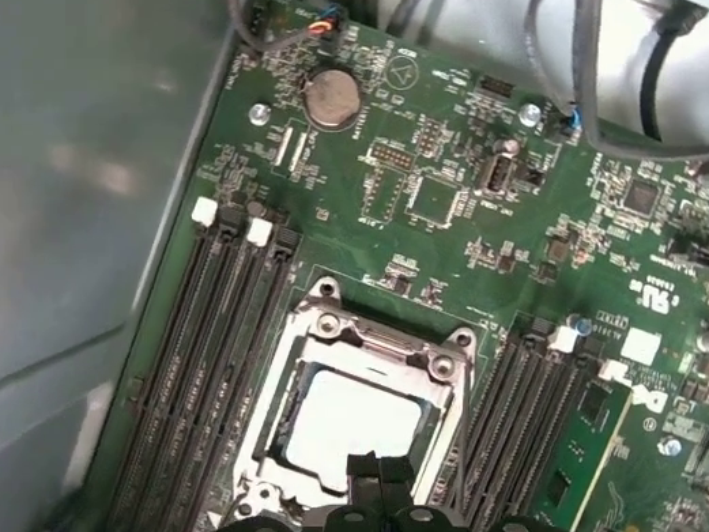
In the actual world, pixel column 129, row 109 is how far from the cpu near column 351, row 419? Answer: 132 millimeters
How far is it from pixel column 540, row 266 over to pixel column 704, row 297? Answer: 67 millimeters
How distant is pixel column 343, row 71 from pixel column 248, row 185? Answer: 56 millimeters
